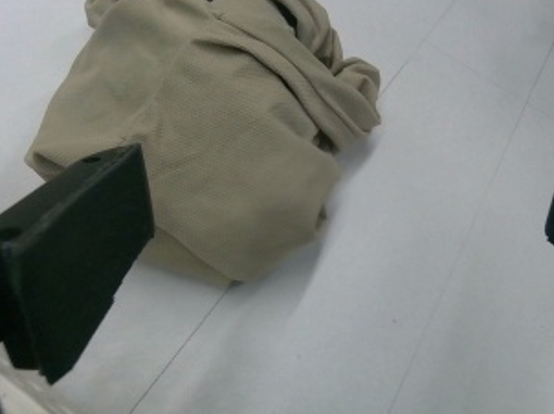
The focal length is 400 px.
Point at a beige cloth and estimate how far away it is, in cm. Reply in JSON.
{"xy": [211, 77], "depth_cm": 15.1}
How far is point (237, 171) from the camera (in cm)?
15.5
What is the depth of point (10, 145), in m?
0.20
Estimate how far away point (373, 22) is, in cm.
30.9
